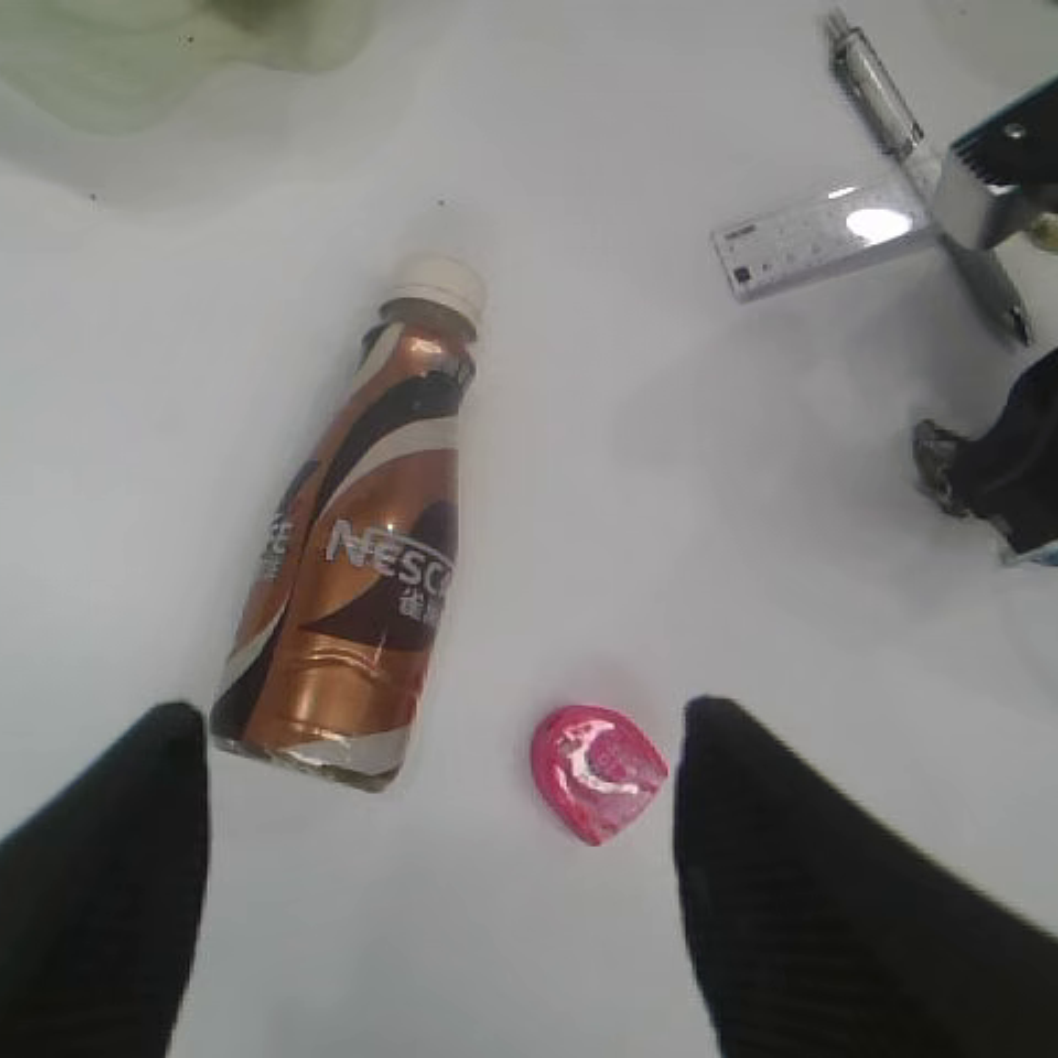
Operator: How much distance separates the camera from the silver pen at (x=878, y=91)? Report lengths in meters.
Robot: Approx. 0.413 meters
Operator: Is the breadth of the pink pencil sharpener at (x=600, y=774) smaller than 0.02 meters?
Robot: No
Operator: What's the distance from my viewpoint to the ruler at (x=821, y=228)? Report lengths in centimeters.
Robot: Approx. 40.6 centimeters
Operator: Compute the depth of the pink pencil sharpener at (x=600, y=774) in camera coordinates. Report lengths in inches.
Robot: Approx. 13.6 inches
